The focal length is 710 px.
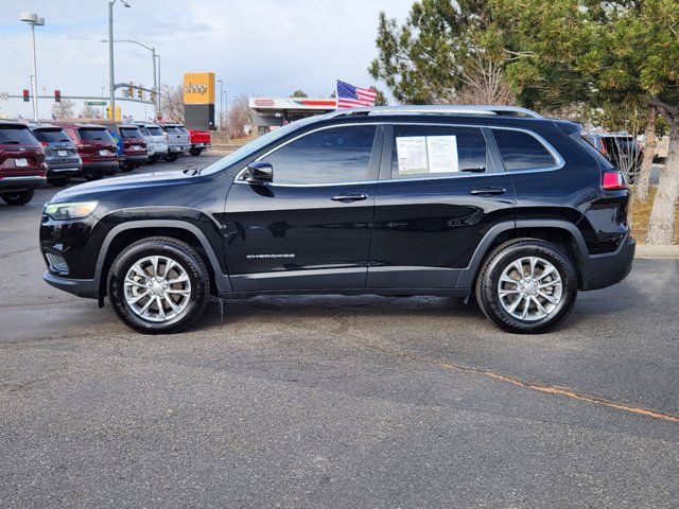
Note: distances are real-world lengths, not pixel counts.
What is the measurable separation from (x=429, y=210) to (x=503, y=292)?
35.7 inches

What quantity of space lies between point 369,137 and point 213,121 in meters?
71.8

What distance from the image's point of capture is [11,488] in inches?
127

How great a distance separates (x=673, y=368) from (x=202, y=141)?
36.7 m

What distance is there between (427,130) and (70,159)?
1617 cm

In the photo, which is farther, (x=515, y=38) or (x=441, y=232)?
(x=515, y=38)

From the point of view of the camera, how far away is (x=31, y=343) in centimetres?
550

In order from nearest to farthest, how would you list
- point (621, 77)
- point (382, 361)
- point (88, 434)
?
point (88, 434) < point (382, 361) < point (621, 77)

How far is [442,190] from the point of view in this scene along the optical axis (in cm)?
578

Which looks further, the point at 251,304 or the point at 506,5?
the point at 506,5

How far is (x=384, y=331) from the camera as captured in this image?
19.4 ft

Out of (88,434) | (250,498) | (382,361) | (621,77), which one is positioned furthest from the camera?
(621,77)

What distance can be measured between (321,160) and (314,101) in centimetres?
6280

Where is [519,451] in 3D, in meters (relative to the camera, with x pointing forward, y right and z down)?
(3.67, 0.93, 1.01)

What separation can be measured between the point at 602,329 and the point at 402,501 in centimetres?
358

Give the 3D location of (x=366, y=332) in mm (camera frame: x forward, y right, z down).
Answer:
(5879, 224, 645)

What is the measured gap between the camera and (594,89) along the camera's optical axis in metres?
11.3

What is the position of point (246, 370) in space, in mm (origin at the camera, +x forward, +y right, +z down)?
(4859, -635, 794)

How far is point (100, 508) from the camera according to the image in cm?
308

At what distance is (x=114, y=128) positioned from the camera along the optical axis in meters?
26.8

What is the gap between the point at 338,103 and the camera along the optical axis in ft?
58.0

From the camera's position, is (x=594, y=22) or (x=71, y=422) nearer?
(x=71, y=422)

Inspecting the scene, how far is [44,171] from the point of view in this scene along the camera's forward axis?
605 inches
